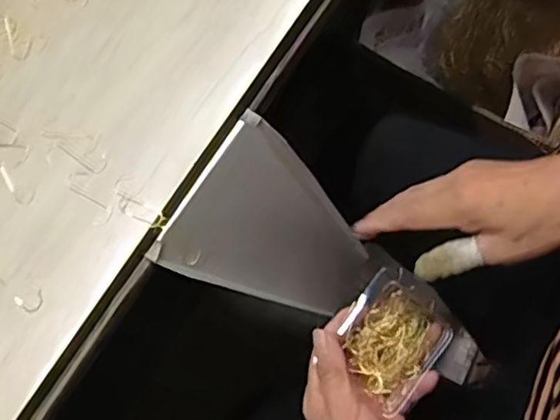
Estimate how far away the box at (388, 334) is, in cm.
42.9
